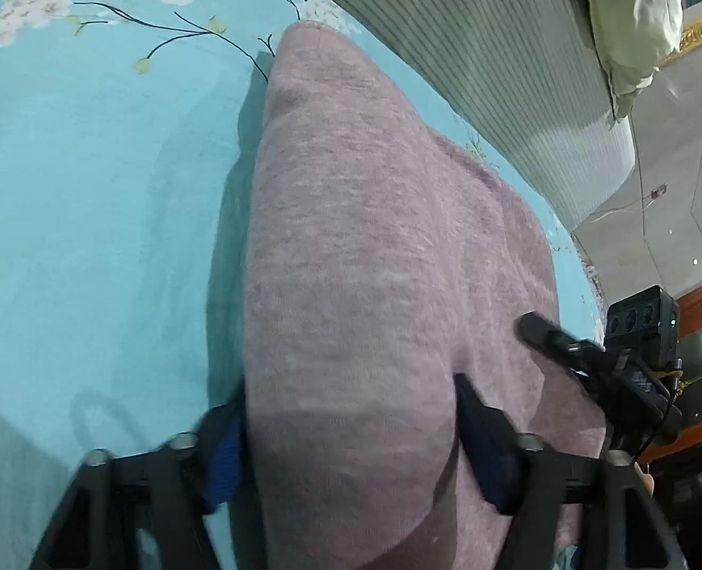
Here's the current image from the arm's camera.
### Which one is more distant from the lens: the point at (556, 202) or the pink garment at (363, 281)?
The point at (556, 202)

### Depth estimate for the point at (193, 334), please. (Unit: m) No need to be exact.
0.10m

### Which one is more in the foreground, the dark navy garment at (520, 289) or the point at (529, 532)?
I can't find the dark navy garment in this picture.

